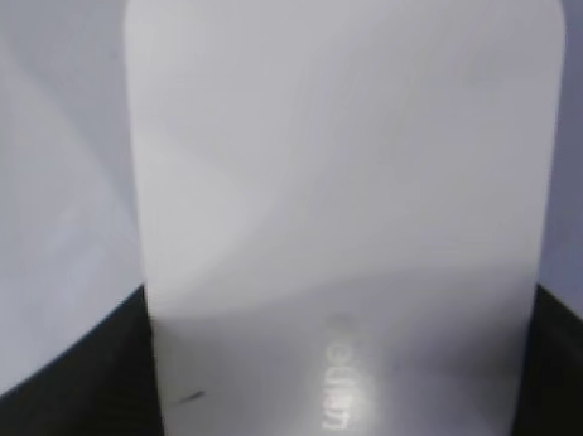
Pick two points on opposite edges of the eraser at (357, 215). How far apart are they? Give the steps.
Actual span ~ 6.0 cm
Opposite edges: (139, 215), (544, 215)
Span in pixels = 544 - 139 = 405 px
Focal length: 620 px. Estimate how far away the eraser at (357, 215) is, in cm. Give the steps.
Depth = focal length * actual span / span in pixels = 620 * 6.0 / 405 = 9.2 cm
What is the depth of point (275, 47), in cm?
8.5
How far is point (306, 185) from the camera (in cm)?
9.1
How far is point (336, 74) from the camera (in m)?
0.09
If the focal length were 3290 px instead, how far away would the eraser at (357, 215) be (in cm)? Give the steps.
Depth = focal length * actual span / span in pixels = 3290 * 6.0 / 405 = 48.7 cm
